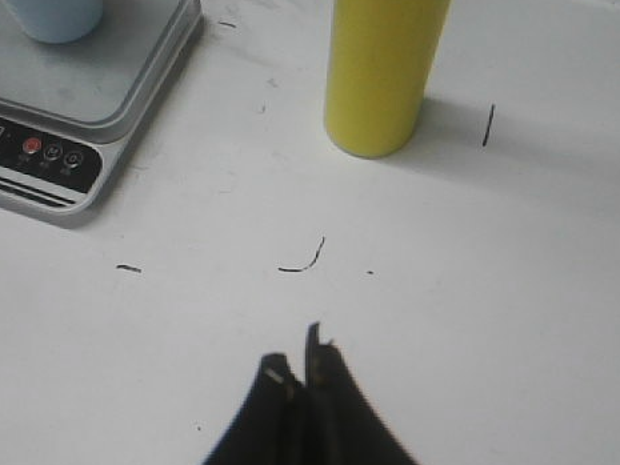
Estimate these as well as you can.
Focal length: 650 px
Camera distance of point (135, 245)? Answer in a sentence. It's about 405 millimetres away.
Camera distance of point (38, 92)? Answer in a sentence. It's about 414 millimetres away.
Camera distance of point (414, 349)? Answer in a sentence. It's about 381 millimetres away.
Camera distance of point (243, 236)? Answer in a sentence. It's about 413 millimetres away.
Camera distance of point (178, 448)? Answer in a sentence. It's about 350 millimetres away.
